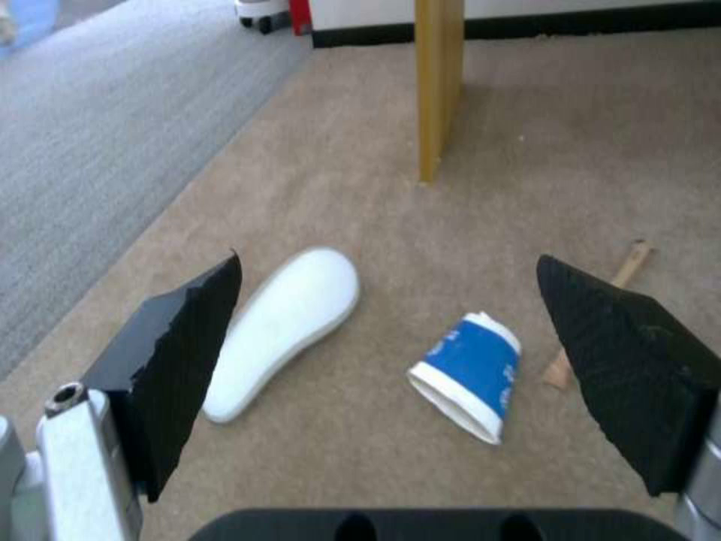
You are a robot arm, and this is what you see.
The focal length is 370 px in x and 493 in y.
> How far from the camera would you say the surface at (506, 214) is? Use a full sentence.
Relative to the camera, the surface at (506, 214) sits at a depth of 61.3 centimeters.
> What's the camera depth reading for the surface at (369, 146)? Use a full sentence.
The distance between the camera and the surface at (369, 146) comes out to 82.8 centimeters.
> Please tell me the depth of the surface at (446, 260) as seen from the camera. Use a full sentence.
The range from the camera to the surface at (446, 260) is 57.0 centimeters.
